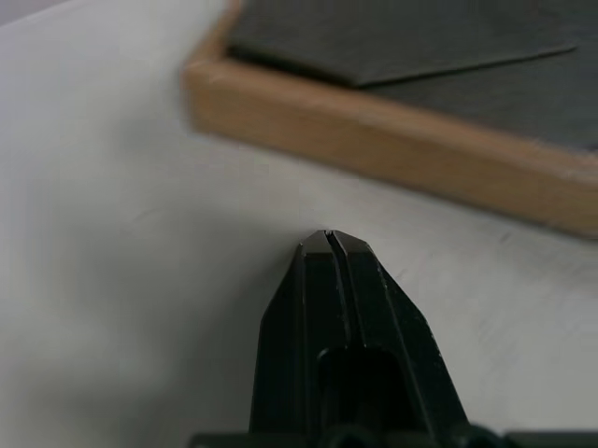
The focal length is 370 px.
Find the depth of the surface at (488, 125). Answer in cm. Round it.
10 cm
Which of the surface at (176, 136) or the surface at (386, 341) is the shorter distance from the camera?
the surface at (386, 341)
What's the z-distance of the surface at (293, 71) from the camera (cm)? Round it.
10 cm
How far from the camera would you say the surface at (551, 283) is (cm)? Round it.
10 cm
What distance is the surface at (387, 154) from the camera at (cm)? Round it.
10 cm
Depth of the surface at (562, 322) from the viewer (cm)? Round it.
10 cm
